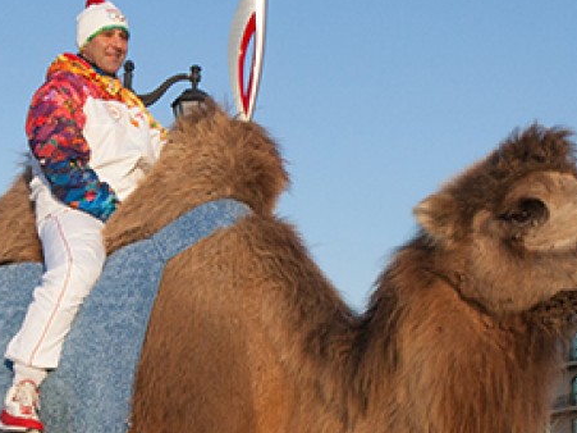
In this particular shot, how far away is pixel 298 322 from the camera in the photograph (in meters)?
5.64

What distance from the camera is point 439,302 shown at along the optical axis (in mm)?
5166

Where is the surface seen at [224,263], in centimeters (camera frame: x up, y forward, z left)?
(-22, 588, 30)

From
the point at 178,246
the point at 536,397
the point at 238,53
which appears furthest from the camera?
the point at 238,53

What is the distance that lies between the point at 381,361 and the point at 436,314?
300 mm

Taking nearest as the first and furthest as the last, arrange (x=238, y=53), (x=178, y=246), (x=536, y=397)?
(x=536, y=397) < (x=178, y=246) < (x=238, y=53)

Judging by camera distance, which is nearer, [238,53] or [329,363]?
[329,363]

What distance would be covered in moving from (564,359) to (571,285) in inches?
16.8

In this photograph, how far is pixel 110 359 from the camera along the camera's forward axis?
5.74 metres

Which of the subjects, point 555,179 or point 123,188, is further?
point 123,188

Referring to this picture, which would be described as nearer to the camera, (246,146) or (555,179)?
(555,179)

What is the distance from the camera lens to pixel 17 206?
6976mm

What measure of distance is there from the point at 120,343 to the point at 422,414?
1.52 m

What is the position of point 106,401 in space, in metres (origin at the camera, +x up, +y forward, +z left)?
(-0.82, 5.63, 0.80)

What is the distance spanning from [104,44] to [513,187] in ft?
9.09

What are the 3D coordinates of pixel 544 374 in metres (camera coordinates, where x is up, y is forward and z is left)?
(-0.64, 5.12, -1.03)

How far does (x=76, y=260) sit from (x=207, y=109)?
1192 mm

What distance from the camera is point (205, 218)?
6.10m

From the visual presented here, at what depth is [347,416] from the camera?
17.1 ft

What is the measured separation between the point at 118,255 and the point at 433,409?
191 cm

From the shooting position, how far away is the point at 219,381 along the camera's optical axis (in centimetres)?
542

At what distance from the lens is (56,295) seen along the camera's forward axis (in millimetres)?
5929

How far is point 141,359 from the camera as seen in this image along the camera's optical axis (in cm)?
573
